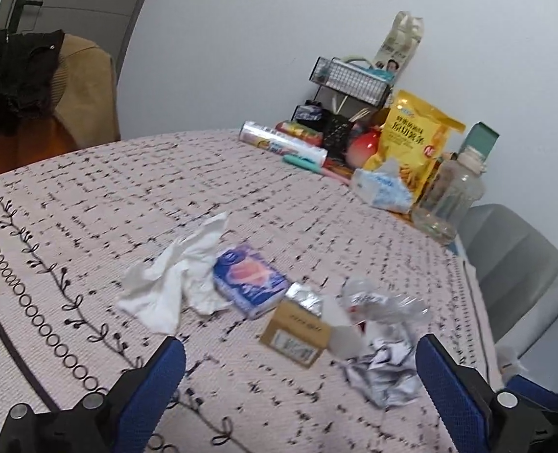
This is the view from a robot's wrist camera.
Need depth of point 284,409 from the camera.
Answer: Approximately 18.0 cm.
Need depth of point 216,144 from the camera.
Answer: Approximately 59.8 cm.
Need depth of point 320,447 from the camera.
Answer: Approximately 16.0 cm.
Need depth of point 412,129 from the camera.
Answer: Approximately 73.2 cm.
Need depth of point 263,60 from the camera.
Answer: Approximately 114.1 cm.
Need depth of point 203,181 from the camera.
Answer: Approximately 43.3 cm.
